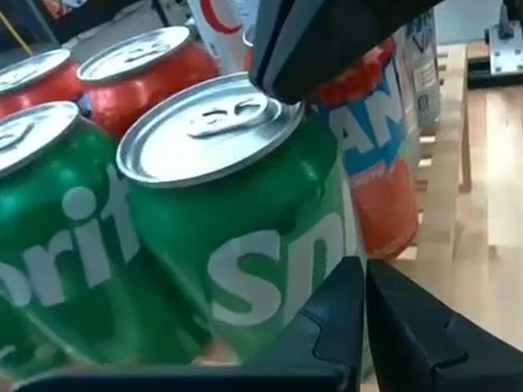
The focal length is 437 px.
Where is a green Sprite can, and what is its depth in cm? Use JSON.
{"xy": [233, 209], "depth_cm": 10.5}
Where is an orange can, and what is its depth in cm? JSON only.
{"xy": [380, 156], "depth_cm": 18.3}
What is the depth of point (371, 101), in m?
0.17
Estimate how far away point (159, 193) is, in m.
0.11
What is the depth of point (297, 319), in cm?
7.1
